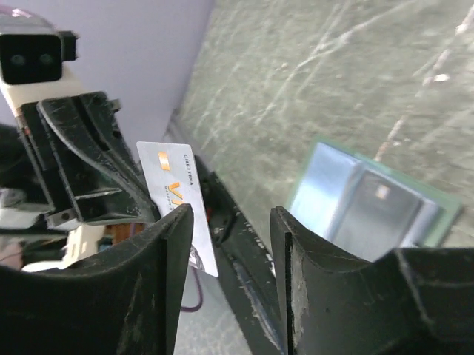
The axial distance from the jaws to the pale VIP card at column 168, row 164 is 0.030 meters.
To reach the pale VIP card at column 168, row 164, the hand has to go left.
